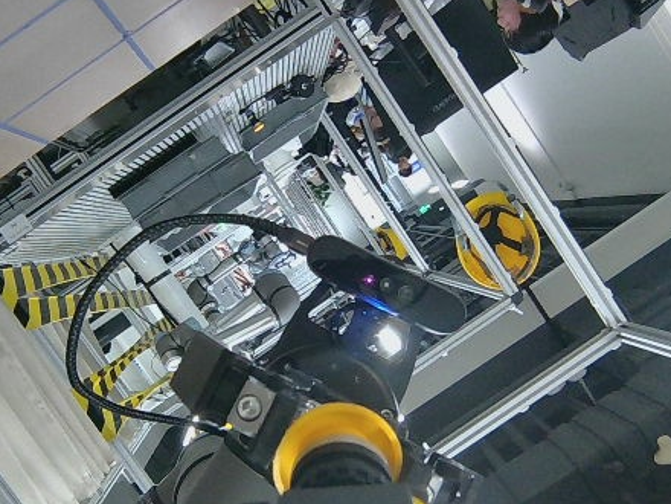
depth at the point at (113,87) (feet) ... 4.1
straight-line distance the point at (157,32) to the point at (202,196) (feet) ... 4.3
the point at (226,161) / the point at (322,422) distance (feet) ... 7.7
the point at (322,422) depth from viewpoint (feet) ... 0.7
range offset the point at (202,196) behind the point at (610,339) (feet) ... 3.4
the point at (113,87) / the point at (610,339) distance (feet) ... 3.5
